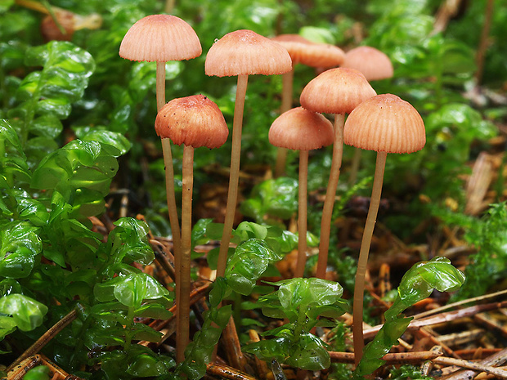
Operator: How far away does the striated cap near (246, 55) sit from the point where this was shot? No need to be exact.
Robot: Depth: 10 centimeters.
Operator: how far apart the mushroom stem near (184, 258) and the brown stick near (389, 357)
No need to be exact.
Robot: Best guess: 4 centimeters.
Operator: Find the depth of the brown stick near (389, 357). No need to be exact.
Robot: Somewhere near 11 centimeters.
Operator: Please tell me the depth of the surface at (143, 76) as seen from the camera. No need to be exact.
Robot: That's 14 centimeters.
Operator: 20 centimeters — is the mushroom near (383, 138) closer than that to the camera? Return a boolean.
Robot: True
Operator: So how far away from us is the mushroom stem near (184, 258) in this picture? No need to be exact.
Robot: Depth: 11 centimeters.
